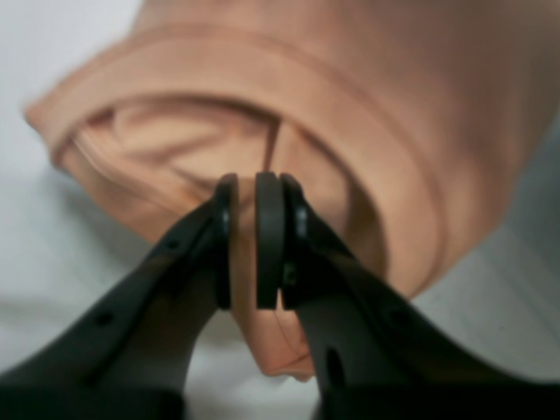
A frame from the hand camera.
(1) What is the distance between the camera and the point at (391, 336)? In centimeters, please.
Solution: about 5.9 centimeters
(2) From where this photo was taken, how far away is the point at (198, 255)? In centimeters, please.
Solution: about 8.3 centimeters
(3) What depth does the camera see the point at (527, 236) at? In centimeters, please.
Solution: about 18.7 centimeters
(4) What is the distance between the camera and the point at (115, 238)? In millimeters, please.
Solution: about 182 millimeters
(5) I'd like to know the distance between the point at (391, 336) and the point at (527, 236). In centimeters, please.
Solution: about 17.4 centimeters
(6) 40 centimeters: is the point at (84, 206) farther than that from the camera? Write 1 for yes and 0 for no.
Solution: 0
